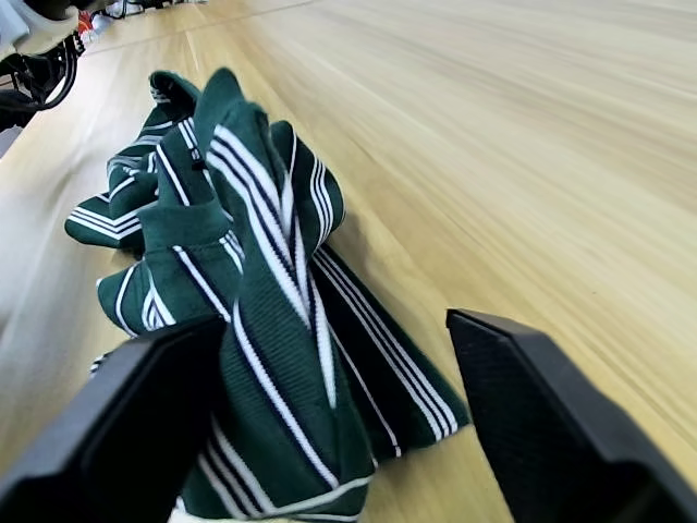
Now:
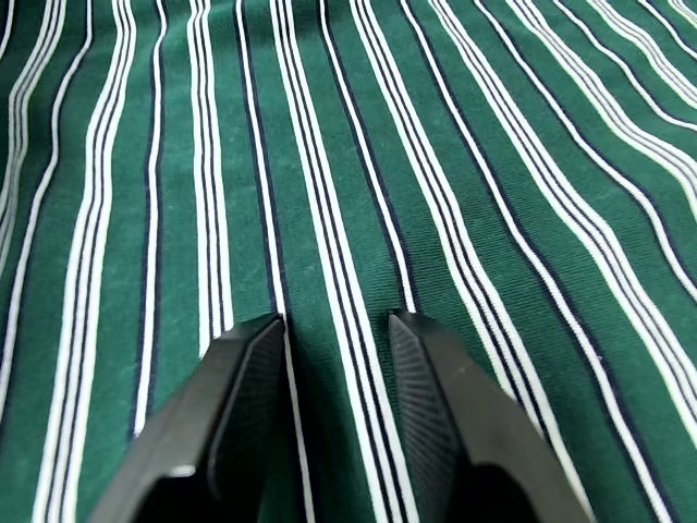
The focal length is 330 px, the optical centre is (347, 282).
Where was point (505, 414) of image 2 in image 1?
on the gripper
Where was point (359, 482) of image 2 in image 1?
moved
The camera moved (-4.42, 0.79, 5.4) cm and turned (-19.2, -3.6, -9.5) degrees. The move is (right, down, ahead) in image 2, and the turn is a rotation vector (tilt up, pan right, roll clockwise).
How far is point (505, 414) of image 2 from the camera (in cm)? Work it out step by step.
Match in image 1: it moves with the camera, so can't triangulate
Depth ≈ 5.9 cm
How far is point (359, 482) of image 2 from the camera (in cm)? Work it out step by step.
Match in image 1: it moved, so can't triangulate
Depth ≈ 8.1 cm
